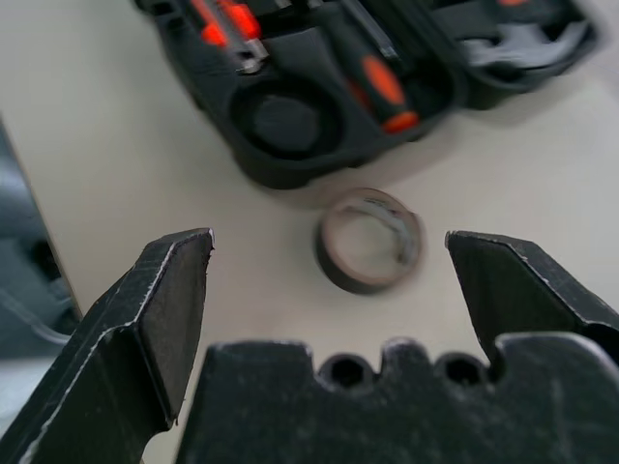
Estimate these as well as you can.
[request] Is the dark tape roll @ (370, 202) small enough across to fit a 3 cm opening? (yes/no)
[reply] no
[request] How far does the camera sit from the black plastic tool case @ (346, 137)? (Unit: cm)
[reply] The camera is 19.5 cm from the black plastic tool case @ (346, 137).
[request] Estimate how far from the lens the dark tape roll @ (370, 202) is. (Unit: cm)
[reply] Its depth is about 19.6 cm.
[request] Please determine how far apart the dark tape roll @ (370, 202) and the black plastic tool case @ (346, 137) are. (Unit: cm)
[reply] Close to 3.5 cm.
